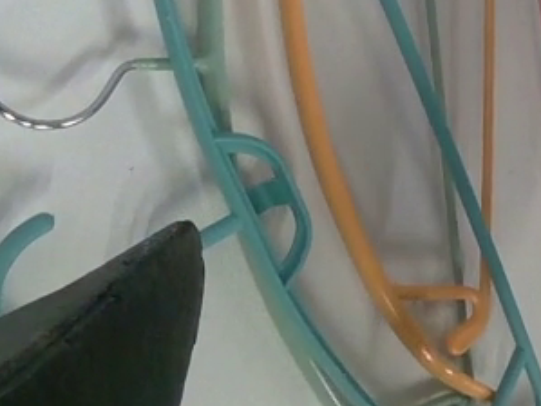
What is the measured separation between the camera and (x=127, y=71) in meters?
0.283

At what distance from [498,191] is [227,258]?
14.7cm

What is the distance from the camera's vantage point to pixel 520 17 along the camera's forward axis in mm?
381

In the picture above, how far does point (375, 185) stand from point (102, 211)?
0.116 metres

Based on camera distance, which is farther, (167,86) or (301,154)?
(301,154)

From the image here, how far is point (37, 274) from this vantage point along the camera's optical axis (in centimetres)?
27.1

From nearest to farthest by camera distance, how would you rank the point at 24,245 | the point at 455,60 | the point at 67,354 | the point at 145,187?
the point at 67,354 → the point at 24,245 → the point at 145,187 → the point at 455,60

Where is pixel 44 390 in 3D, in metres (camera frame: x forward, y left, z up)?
(0.092, 0.024, -0.020)

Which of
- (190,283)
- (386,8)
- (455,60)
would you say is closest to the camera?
(190,283)

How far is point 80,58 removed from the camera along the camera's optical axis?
27.6cm

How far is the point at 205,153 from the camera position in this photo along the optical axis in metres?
0.288

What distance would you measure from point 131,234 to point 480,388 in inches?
6.86

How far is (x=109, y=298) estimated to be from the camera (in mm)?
110

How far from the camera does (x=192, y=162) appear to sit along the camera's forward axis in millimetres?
296

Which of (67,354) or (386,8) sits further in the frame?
(386,8)

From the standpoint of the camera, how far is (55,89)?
10.74 inches

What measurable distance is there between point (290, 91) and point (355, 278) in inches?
3.28

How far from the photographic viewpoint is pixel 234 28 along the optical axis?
30.4 cm

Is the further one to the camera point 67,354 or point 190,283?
point 190,283

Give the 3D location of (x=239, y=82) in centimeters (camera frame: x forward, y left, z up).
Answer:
(30.5, 1.1, 4.7)

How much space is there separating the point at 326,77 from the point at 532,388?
17.8 centimetres

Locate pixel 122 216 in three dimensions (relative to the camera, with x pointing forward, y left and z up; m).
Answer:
(0.283, 0.050, -0.004)

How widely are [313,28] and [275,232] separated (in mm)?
86
